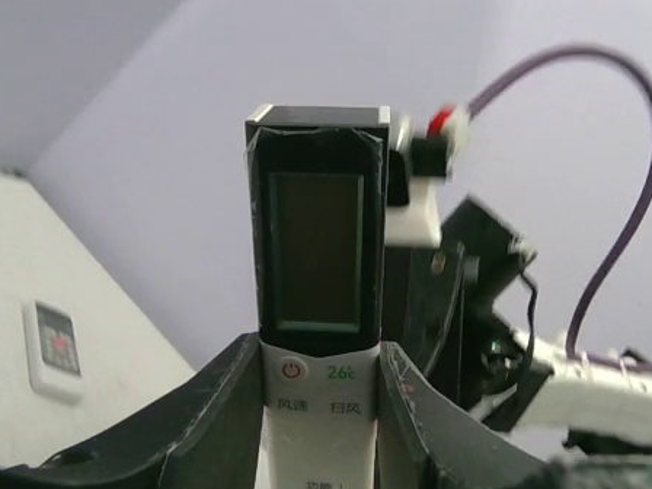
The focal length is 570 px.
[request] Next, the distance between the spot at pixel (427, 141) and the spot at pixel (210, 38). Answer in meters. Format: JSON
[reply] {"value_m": 0.730}
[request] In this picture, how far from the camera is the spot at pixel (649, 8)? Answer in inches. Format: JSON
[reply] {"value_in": 32.8}
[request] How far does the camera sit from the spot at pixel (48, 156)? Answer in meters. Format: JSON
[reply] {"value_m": 0.947}
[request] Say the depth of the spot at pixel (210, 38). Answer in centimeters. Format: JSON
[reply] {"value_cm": 90.6}
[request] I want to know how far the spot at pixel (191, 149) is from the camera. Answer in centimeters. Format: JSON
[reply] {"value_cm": 90.2}
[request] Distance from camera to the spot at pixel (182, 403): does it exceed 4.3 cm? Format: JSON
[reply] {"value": true}
